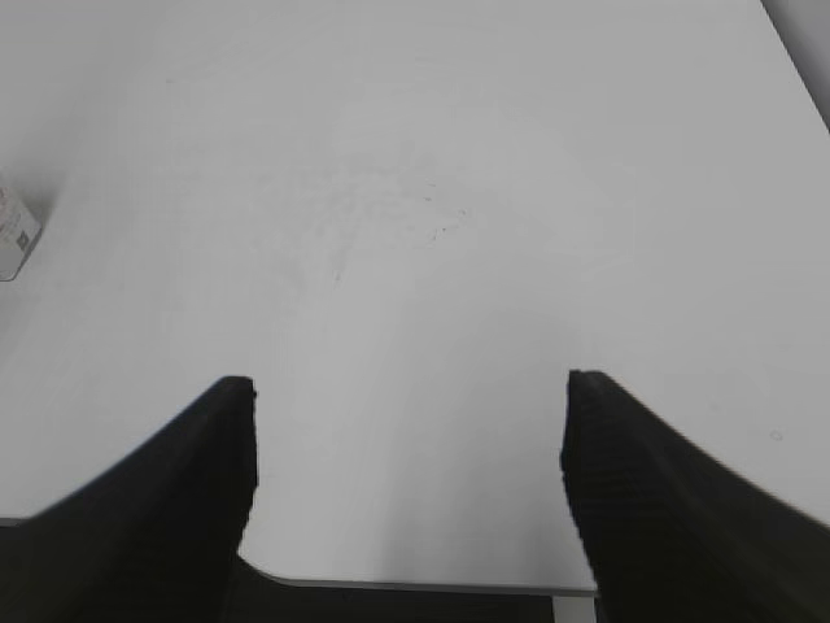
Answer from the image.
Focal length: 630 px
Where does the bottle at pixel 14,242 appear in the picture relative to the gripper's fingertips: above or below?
Above.
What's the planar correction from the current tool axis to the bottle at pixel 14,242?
26.1 centimeters left and 7.7 centimeters down.
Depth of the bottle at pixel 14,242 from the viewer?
43.1 centimeters.
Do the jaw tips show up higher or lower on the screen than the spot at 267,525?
Higher.
